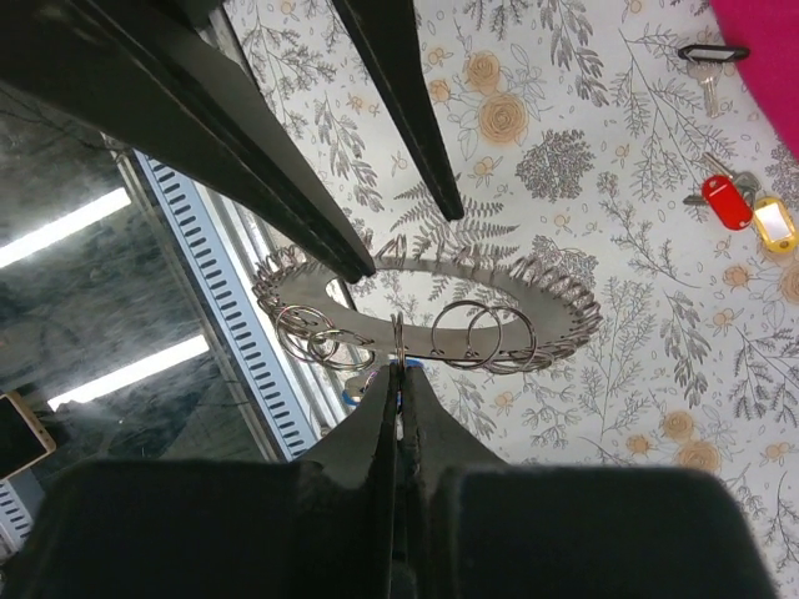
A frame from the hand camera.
> Does the red tag near (719, 192) have a width larger than 1 cm?
yes
> Report the point-to-point distance between the red tag near (719, 192) and the pink cloth near (762, 25). Report lengths in cm. Leave out the unit.
11.9
> What is the real-world size of the red tag near (719, 192) at its longest? Report lengths in cm. Leave out the unit.
4.8
> What's the camera's distance to the red tag near (719, 192)? Report lengths in cm. Leave out the unit.
39.1
